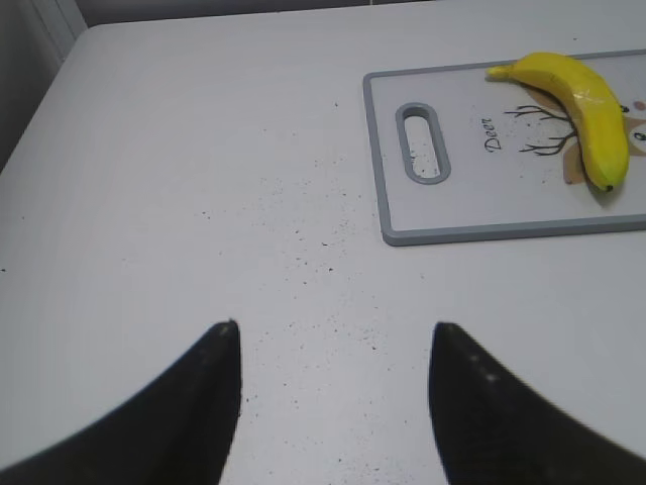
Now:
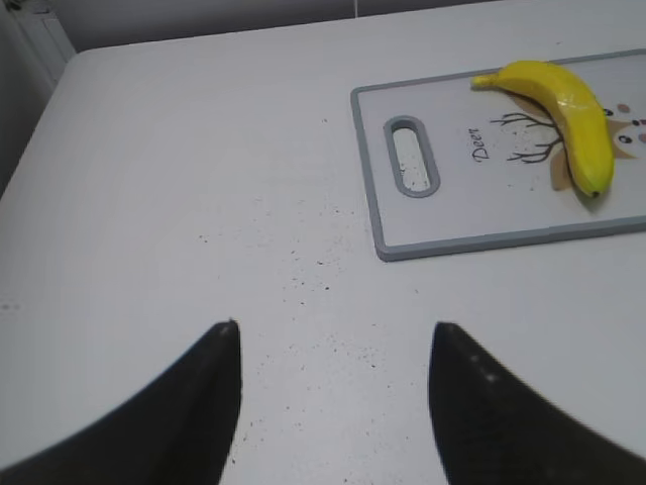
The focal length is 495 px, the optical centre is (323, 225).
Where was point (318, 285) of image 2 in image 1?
[321, 266]
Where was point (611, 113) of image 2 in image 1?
[627, 110]
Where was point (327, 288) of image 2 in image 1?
[331, 269]
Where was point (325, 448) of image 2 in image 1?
[321, 427]
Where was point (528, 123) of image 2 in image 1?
[542, 116]
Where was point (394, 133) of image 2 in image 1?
[405, 120]
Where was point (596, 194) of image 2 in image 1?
[609, 188]
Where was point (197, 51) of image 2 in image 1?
[209, 30]
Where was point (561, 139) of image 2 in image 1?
[575, 133]
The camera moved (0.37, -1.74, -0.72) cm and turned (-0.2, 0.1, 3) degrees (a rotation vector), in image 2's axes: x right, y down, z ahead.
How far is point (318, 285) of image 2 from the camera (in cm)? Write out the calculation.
Same point in image 1: (321, 266)
Lens distortion: small
With the camera's turn undone = (321, 266) rotated by (0.2, -0.1, -3) degrees = (322, 264)
Disparity in y = 264 - 285 = -21 px
Pixels from centre = 264 - 225 = 39 px
Depth = (focal length * move down - pixels from centre * move ahead) / disparity = (495 * (-1.74) - 39 * (-0.72)) / (-21) = (-861.3 - (-28.08)) / (-21) = -833.22 / (-21) = 39.7 cm
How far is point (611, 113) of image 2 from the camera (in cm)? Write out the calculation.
Same point in image 1: (627, 110)
Lens distortion: small
With the camera's turn undone = (627, 110) rotated by (0.2, -0.1, -3) degrees = (620, 93)
Disparity in y = 93 - 113 = -20 px
Pixels from centre = 93 - 225 = -132 px
Depth = (focal length * move down - pixels from centre * move ahead) / disparity = (495 * (-1.74) - (-132) * (-0.72)) / (-20) = (-861.3 - 95.04) / (-20) = -956.34 / (-20) = 47.8 cm
